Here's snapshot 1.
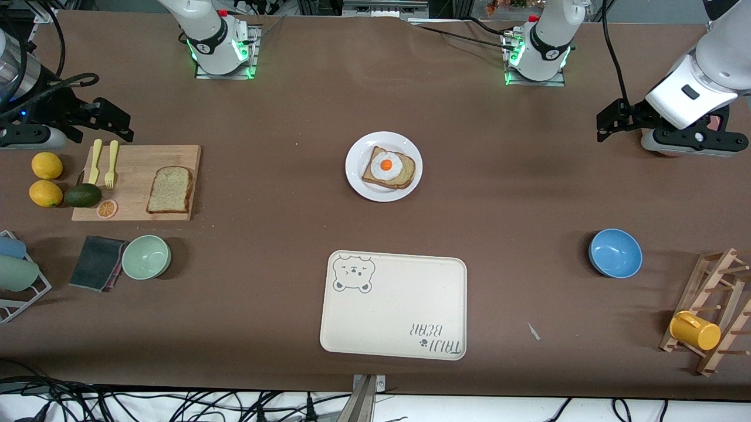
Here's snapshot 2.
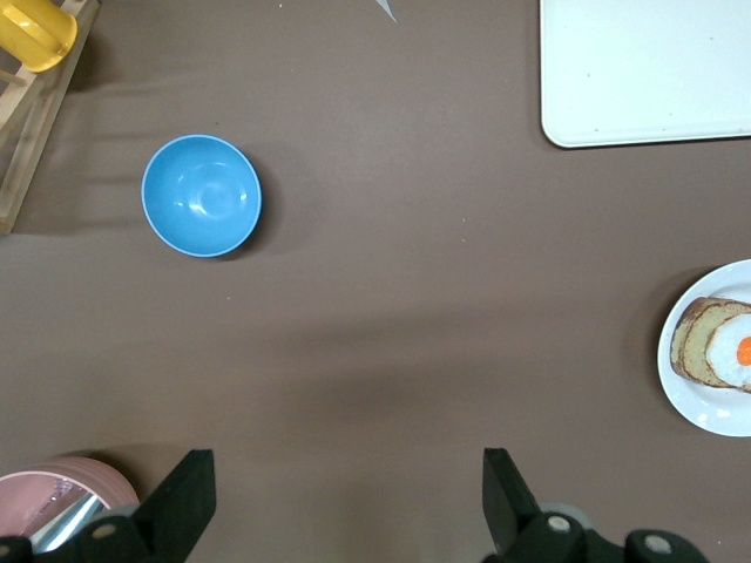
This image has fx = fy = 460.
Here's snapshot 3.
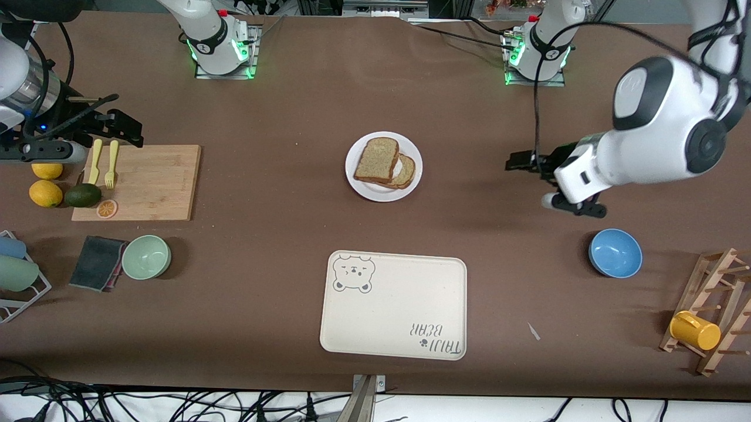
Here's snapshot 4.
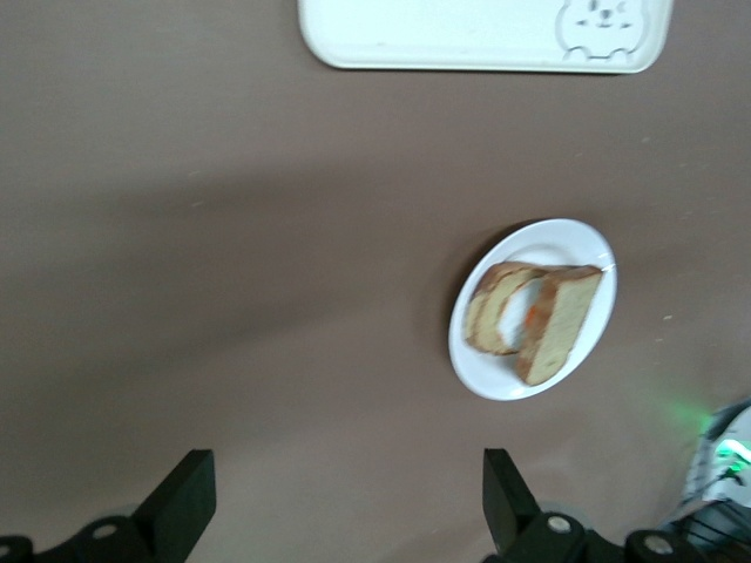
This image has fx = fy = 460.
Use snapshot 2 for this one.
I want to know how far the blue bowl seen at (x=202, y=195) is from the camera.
21.5 in
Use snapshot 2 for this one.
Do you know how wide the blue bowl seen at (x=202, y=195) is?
5.3 in
